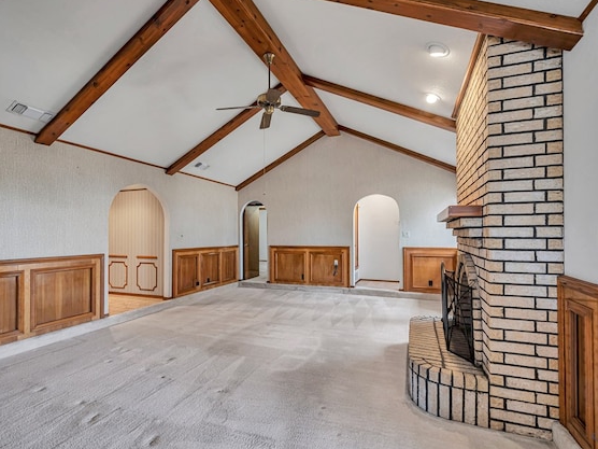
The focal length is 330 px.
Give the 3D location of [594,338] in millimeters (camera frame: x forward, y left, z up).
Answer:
(1702, -1462, -566)

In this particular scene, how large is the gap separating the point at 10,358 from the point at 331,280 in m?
5.55

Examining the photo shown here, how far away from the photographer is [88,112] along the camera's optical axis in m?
4.00

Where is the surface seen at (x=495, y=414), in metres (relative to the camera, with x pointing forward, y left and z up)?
(2.25, -1.30, -1.25)

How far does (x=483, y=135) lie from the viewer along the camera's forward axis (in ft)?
8.05

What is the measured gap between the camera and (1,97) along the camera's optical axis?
3.30m

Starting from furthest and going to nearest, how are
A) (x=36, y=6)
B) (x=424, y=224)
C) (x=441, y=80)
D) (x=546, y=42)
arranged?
(x=424, y=224), (x=441, y=80), (x=36, y=6), (x=546, y=42)

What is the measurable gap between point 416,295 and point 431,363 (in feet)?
14.2

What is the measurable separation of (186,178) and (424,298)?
528 centimetres

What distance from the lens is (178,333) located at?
172 inches

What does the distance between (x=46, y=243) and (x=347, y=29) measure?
4.24 meters

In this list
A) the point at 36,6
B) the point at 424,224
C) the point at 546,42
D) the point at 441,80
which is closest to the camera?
the point at 546,42

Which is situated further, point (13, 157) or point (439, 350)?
point (13, 157)

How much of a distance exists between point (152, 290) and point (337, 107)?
4.91 m

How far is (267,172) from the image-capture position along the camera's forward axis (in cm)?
810

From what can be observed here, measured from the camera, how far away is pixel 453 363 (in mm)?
2562

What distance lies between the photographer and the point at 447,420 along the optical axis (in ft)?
7.75

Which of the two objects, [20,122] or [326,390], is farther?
[20,122]

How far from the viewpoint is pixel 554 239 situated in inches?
83.7

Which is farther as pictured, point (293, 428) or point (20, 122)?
point (20, 122)

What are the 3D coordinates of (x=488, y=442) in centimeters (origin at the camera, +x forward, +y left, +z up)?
(213, -119, -136)

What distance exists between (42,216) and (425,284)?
6443 millimetres

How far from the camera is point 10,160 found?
368 cm
